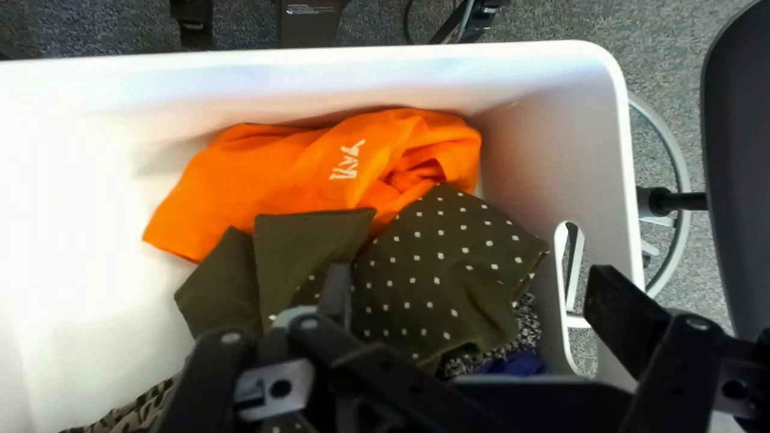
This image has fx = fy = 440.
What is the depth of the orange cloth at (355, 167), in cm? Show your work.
Real size ≈ 22.2 cm
Endpoints: (159, 204), (481, 144)
Size in the image = sqrt((481 - 159)^2 + (204 - 144)^2) = 328 px
Distance from the camera = focal length * real size / size in the image = 440 * 22.2 / 328 = 29.8 cm
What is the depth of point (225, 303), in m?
0.277
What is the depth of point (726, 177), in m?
0.388
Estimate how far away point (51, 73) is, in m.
0.170
